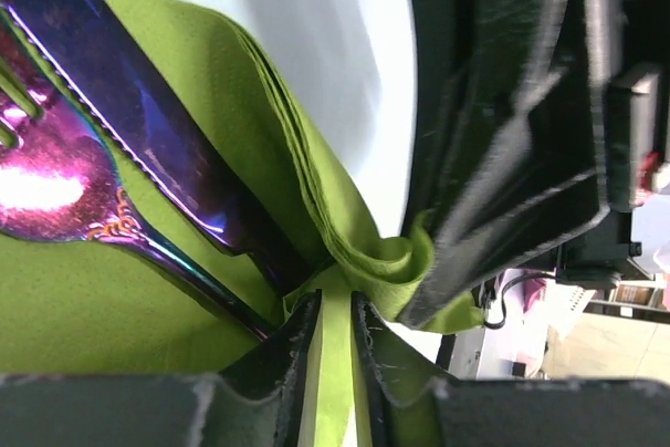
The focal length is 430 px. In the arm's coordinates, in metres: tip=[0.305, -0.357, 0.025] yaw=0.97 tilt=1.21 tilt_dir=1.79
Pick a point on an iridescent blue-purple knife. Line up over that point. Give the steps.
Iridescent blue-purple knife: at (63, 17)
Where the gripper would land: (297, 296)
Gap right in the picture: about -0.077 m
Gap up in the picture: about 0.070 m
Picture right, in the arm's axes = (cos(yaw), sin(yaw)) = (cos(0.97), sin(0.97)) = (0.565, 0.825)
Picture up, in the arm's axes = (-sin(yaw), cos(yaw)) = (-0.825, 0.565)
Move = gap right * picture right + gap up * picture up = -0.077 * (0.565, 0.825) + 0.070 * (-0.825, 0.565) = (-0.101, -0.024) m
New position = tip + move = (0.305, -0.357) + (-0.101, -0.024) = (0.204, -0.381) m
Length of the move = sqrt((-0.101)^2 + (-0.024)^2) = 0.104 m
Lined up to begin with (within 0.02 m)? 0.104 >= 0.02, so no
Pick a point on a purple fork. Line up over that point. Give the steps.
Purple fork: at (51, 186)
Where the gripper would land: (297, 296)
Gap right in the picture: about -0.082 m
Gap up in the picture: about 0.038 m
Picture right, in the arm's axes = (cos(yaw), sin(yaw)) = (cos(0.97), sin(0.97)) = (0.565, 0.825)
Picture up, in the arm's axes = (-sin(yaw), cos(yaw)) = (-0.825, 0.565)
Move = gap right * picture right + gap up * picture up = -0.082 * (0.565, 0.825) + 0.038 * (-0.825, 0.565) = (-0.078, -0.046) m
New position = tip + move = (0.305, -0.357) + (-0.078, -0.046) = (0.227, -0.403) m
Length of the move = sqrt((-0.078)^2 + (-0.046)^2) = 0.091 m
Lined up to begin with (within 0.02 m)? 0.091 >= 0.02, so no
